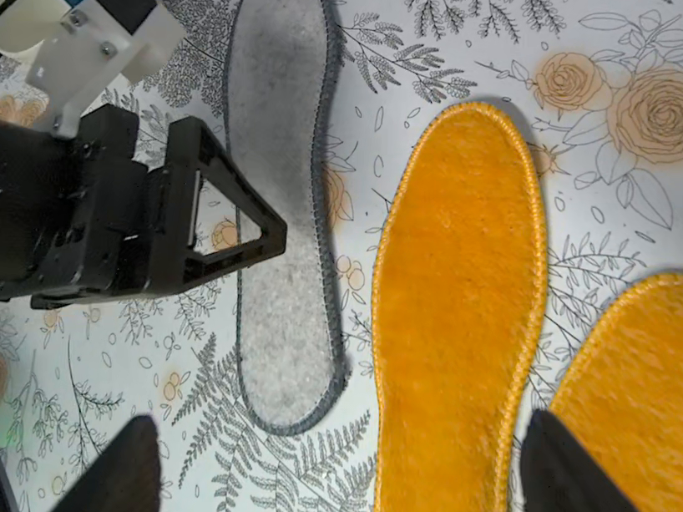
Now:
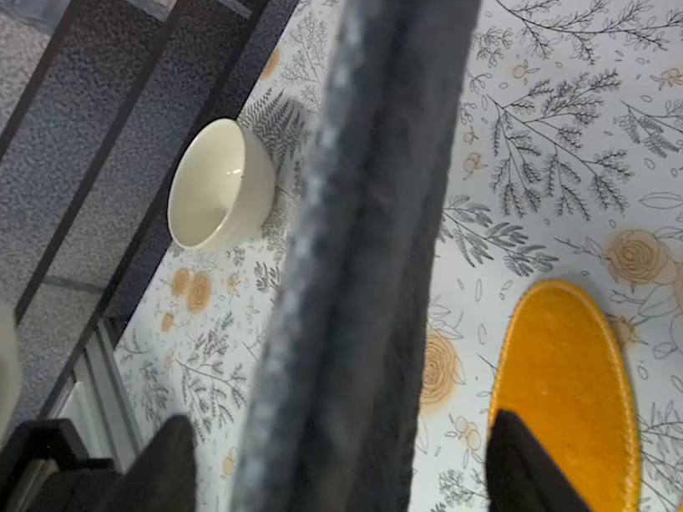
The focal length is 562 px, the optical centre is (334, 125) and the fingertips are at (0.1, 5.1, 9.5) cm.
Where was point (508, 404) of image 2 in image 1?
[404, 240]
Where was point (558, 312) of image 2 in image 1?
[472, 138]
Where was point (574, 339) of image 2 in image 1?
[487, 167]
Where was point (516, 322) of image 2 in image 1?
[421, 151]
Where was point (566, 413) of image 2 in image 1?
[470, 246]
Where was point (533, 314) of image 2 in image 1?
[443, 141]
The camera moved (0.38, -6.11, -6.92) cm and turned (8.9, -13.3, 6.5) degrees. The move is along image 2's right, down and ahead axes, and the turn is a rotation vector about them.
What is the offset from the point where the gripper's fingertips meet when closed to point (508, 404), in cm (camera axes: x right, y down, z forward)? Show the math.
Match in image 1: (404, 240)
Lens distortion: small, but non-square pixels can throw off triangulation
Estimated depth ≈ 31.0 cm
Right of the camera ≈ 9.6 cm
Down from the camera ≈ 14.4 cm
From the fingertips = (right, down, depth) - fingertips = (9.6, 14.4, 31.0) - (0.1, 5.1, 9.5) = (9.5, 9.3, 21.5) cm
Is that point where the fingertips would close? no
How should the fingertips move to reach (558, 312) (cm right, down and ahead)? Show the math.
Match in image 1: (472, 138)
Lens distortion: small, but non-square pixels can throw off triangulation
Estimated depth ≈ 30.6 cm
Right of the camera ≈ 12.2 cm
Down from the camera ≈ 9.5 cm
From the fingertips = (right, down, depth) - fingertips = (12.2, 9.5, 30.6) - (0.1, 5.1, 9.5) = (12.1, 4.4, 21.1) cm
Is that point where the fingertips would close? no
